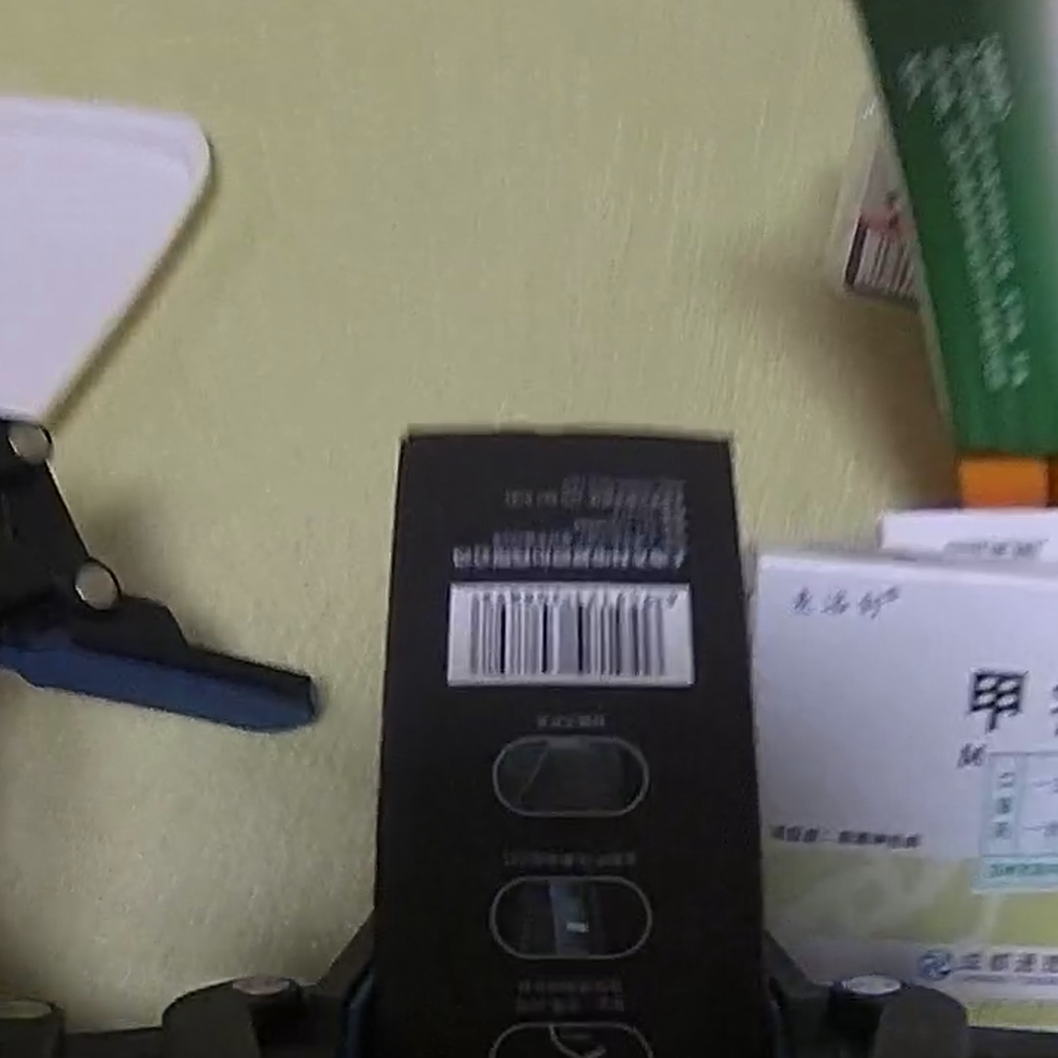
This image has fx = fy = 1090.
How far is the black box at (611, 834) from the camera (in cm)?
10.9
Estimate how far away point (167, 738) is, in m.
0.205
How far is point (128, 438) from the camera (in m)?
0.240
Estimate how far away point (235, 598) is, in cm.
21.9
